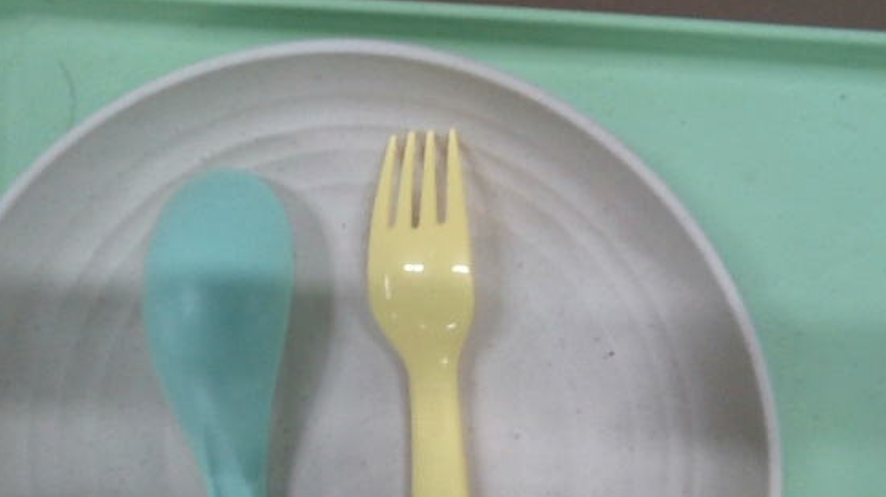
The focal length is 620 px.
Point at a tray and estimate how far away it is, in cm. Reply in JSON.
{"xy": [870, 249], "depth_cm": 16.1}
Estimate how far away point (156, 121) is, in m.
0.144
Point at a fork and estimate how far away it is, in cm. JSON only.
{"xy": [427, 410], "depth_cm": 15.5}
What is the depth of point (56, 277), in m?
0.150
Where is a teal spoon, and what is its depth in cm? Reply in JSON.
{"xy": [222, 330], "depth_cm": 14.7}
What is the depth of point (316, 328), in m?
0.159
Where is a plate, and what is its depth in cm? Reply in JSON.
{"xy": [615, 362], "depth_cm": 16.1}
